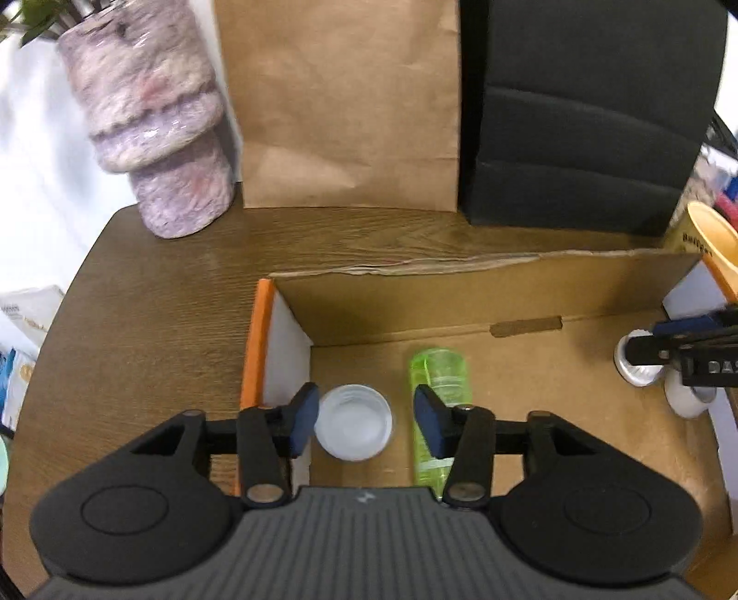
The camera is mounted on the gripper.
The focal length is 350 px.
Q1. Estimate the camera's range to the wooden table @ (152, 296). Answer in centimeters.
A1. Somewhere near 26.5 centimeters.

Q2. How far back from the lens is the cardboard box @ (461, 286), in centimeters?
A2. I'd say 19.1 centimeters.

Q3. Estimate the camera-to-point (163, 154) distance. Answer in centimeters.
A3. It's 22.8 centimeters away.

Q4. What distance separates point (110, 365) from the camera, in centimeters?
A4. About 22.3 centimeters.

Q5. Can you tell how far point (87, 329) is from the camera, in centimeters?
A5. It's 24.6 centimeters away.

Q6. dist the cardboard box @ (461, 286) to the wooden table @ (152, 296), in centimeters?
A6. Around 25.6 centimeters.

